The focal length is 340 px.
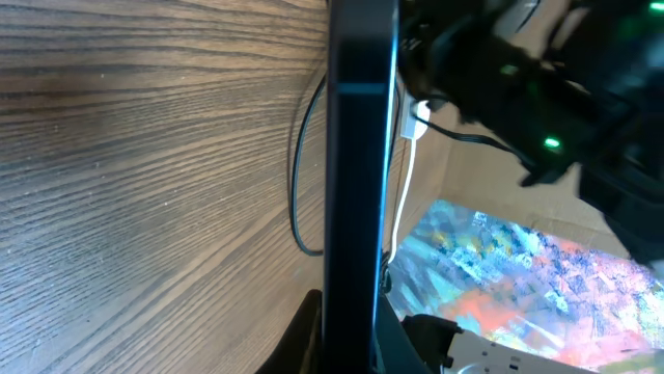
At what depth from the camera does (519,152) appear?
0.24 metres

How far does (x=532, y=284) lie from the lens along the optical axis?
898 mm

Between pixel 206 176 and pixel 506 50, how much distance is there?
0.724ft

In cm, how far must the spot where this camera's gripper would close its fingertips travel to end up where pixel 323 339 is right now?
3.2

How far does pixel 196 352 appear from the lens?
0.26 m

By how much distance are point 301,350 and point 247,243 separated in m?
0.22

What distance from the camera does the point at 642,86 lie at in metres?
0.19

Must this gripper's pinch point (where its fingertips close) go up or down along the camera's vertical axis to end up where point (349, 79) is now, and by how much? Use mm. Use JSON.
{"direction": "up", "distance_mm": 50}

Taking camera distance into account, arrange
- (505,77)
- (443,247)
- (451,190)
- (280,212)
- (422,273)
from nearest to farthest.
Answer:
(505,77) < (280,212) < (451,190) < (443,247) < (422,273)

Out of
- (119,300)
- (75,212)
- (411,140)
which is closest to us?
(75,212)

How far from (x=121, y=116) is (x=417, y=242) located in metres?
0.99

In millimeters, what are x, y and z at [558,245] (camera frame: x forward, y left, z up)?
(828, -559, -144)

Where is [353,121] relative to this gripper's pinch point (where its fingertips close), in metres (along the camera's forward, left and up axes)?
(-0.042, -0.004, 0.044)

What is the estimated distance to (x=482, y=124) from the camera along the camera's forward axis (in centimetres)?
25.4

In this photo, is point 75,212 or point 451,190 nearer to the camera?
point 75,212

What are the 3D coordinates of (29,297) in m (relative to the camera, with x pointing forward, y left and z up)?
(0.151, 0.137, -0.050)

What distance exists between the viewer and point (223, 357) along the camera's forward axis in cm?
29.3

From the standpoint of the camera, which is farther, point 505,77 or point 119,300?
point 505,77

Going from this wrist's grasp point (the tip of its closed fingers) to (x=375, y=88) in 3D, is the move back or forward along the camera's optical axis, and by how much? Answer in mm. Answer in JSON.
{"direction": "back", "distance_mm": 44}

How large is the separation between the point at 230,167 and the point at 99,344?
0.13 meters

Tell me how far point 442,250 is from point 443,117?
474 mm

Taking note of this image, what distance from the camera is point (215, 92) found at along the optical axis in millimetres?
204

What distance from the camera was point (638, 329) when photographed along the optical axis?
796mm

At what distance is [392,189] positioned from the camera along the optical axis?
550 millimetres

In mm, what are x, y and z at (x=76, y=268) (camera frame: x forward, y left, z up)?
(165, 127, -40)

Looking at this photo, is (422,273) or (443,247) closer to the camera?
(443,247)

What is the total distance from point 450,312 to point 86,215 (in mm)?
1109
